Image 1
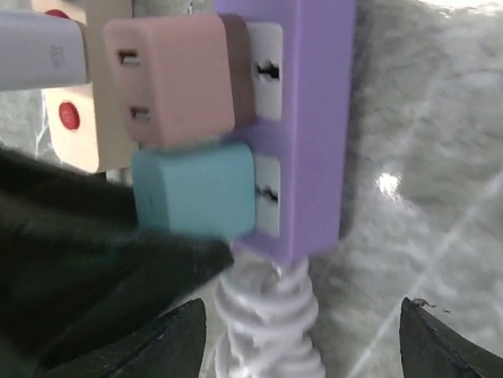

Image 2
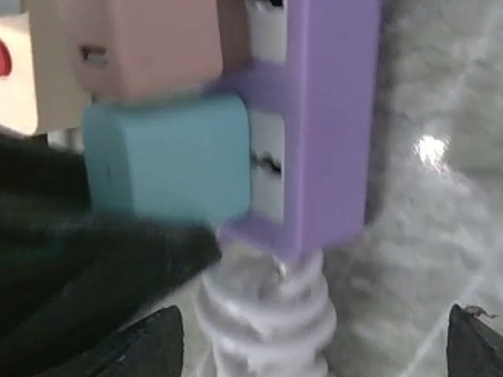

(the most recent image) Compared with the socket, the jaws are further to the right in the image.
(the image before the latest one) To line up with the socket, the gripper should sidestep left.
